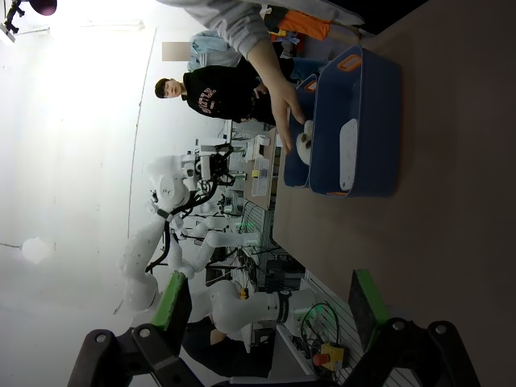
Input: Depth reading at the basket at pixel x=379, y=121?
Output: approximately 43.9 cm
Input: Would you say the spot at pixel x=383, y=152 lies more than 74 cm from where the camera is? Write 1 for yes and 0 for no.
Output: 0
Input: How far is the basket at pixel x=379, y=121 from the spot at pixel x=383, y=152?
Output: approximately 5.2 cm
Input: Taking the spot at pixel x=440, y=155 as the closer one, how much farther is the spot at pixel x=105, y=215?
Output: approximately 438.9 cm
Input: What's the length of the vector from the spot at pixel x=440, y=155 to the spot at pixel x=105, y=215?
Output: approximately 534.1 cm
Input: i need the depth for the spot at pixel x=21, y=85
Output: approximately 394.7 cm
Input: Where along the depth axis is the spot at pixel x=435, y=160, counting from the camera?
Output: approximately 37.9 cm
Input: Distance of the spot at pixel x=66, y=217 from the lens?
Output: approximately 452.2 cm
